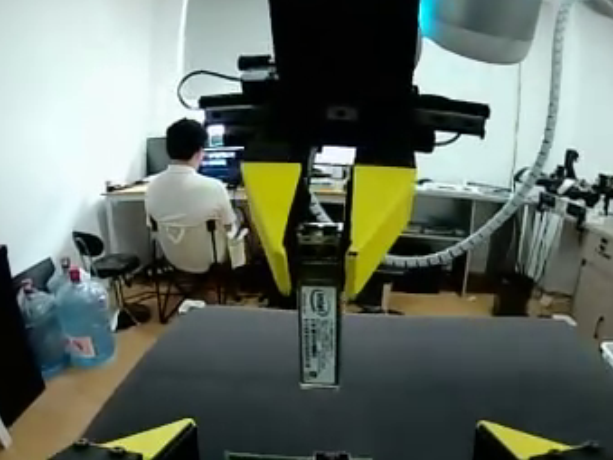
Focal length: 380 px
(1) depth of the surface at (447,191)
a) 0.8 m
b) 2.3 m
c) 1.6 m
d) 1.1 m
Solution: b)
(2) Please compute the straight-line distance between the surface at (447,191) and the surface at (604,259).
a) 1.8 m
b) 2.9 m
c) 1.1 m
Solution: c)
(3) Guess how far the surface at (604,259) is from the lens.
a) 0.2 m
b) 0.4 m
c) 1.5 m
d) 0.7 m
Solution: c)
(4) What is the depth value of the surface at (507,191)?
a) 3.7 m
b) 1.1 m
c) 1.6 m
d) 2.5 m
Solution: d)
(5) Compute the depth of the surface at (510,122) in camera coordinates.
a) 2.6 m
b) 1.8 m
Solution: a)
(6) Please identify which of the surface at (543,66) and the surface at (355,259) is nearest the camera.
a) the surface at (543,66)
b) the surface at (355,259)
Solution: b)
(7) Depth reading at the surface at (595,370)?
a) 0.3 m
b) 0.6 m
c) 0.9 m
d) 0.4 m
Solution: d)
